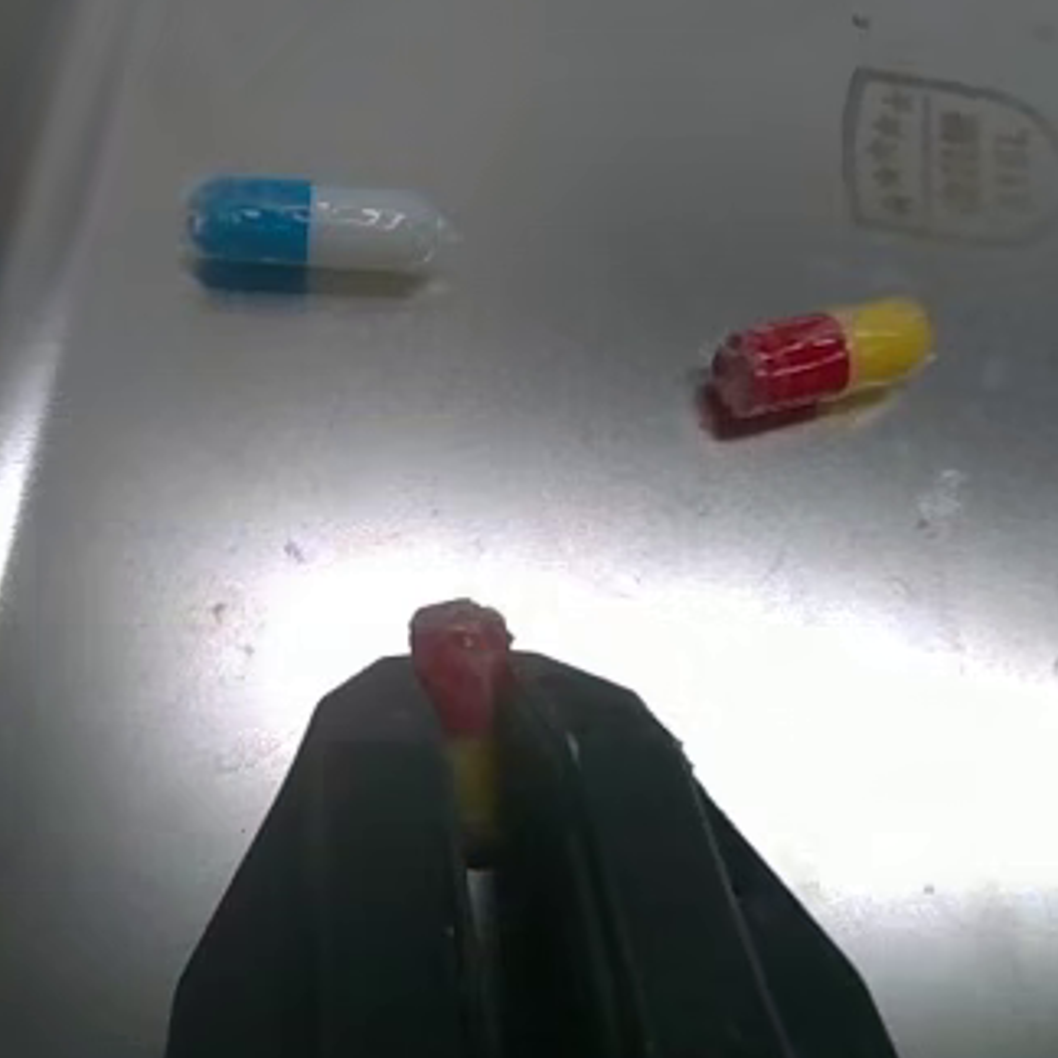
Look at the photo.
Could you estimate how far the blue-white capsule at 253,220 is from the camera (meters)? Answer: 0.110m
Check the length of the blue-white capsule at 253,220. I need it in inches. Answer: 0.9in
